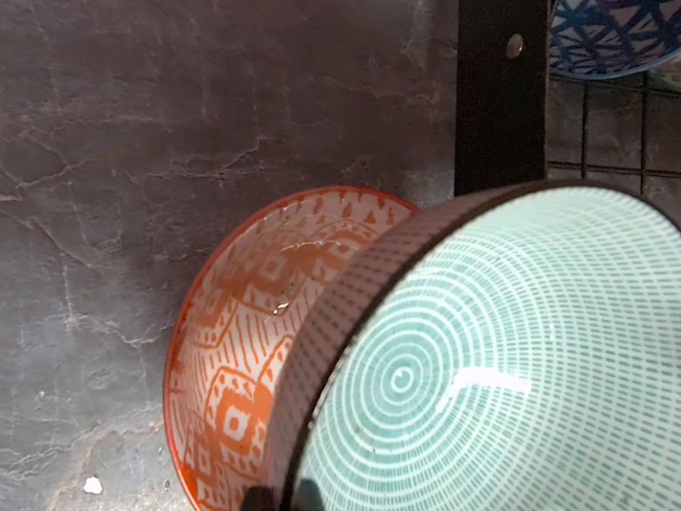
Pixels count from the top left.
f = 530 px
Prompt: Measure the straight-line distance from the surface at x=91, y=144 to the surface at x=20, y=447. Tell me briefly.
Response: Straight line: 10.8 cm.

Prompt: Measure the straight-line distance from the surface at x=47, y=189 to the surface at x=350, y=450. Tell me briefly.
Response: Straight line: 14.0 cm.

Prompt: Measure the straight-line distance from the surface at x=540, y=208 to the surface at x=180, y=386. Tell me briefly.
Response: Straight line: 10.8 cm.

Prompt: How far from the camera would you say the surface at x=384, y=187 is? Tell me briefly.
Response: That's 24.3 cm.

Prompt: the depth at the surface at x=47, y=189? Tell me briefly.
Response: 18.8 cm from the camera.

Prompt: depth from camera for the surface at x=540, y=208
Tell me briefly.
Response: The surface at x=540, y=208 sits about 11.5 cm away.

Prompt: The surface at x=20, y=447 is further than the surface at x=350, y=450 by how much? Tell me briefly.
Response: Just about 4.1 cm.

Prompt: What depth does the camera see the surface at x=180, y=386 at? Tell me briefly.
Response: Somewhere near 15.7 cm.

